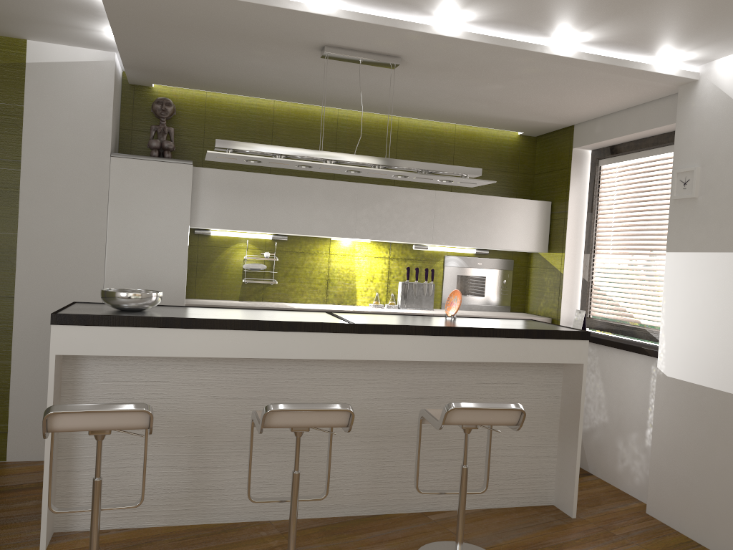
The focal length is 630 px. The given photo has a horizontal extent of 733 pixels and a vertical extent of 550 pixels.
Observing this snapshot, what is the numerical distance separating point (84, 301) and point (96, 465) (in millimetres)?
1871

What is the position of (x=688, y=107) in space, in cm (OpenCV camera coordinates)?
(195, -101, 383)

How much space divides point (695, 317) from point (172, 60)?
11.7ft

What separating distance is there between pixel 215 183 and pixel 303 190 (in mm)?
641

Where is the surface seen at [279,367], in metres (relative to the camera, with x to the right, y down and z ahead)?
(-0.48, 0.51, 3.50)

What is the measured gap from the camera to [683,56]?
3624mm

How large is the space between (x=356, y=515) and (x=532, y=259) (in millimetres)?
2940

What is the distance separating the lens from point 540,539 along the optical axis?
3502mm

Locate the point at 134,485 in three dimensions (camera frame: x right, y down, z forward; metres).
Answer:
(-1.21, 1.10, 3.32)

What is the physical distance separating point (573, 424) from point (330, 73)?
8.81 feet

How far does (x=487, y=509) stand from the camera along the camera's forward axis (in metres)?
3.89

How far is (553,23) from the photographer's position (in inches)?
129

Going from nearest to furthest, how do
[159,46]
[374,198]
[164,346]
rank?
1. [164,346]
2. [159,46]
3. [374,198]

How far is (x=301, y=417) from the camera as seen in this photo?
2.72 meters

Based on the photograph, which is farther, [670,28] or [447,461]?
[447,461]

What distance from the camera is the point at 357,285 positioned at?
208 inches

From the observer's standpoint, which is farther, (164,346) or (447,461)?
(447,461)

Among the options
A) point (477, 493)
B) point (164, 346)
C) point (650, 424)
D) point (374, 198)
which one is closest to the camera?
point (164, 346)

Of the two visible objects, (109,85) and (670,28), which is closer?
(670,28)

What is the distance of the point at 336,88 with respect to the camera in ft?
14.7

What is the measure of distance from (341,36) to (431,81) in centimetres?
92

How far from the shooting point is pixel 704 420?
141 inches

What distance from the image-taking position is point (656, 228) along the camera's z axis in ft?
14.7
